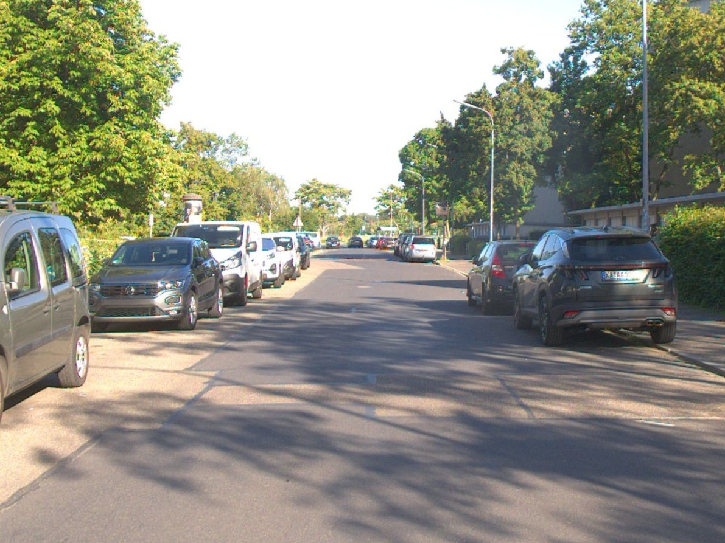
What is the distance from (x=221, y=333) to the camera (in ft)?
55.0

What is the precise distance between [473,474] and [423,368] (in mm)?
5369

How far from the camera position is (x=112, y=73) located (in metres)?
26.1

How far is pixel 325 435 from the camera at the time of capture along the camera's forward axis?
7.89 metres

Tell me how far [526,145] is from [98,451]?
51463 millimetres

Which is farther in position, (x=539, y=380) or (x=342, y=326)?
(x=342, y=326)

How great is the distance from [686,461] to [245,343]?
9.19 meters

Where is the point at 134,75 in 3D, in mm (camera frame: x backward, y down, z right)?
(-27799, -5286, -6452)

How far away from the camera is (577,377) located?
11.2 metres

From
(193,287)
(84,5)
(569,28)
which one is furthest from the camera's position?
(569,28)

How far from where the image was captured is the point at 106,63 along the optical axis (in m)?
26.2

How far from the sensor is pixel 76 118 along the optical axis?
2869 cm

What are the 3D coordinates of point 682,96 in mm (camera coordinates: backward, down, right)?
(-51580, -8872, 17018)

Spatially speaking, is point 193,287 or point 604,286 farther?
point 193,287

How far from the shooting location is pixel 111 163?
27460mm

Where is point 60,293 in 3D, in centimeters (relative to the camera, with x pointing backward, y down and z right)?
(-979, 20, -298)

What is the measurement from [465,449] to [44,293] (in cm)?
433

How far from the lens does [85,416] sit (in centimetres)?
904

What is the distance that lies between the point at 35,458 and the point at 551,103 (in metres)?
53.9

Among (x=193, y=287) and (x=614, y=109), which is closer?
(x=193, y=287)

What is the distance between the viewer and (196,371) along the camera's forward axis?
1186 centimetres

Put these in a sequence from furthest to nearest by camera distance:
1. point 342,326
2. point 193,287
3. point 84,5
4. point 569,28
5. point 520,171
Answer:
point 569,28, point 520,171, point 84,5, point 342,326, point 193,287

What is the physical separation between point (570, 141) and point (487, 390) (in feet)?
163
